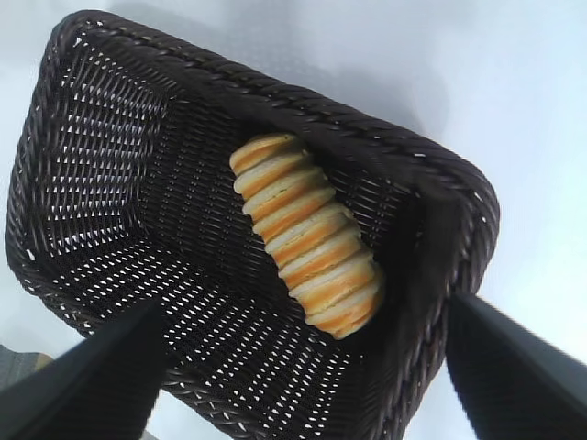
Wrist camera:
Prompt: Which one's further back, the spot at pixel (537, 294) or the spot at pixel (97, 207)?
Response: The spot at pixel (97, 207), I'd say.

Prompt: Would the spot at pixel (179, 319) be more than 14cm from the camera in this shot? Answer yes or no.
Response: Yes.

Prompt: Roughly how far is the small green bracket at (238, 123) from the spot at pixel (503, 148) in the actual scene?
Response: I'd need a view that shows the small green bracket, and this one doesn't.

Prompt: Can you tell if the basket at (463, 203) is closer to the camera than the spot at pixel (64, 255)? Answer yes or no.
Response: Yes.

